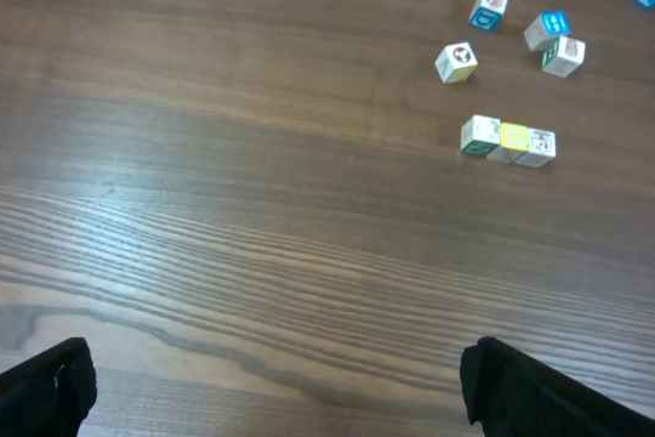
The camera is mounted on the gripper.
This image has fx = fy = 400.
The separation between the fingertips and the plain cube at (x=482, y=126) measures 407 mm.
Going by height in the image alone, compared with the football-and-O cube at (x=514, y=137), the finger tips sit lower.
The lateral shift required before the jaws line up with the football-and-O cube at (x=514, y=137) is 244 mm to the right.
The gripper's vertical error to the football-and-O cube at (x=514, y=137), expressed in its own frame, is 32 mm down.
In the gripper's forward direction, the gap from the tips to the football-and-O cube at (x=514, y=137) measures 341 mm.
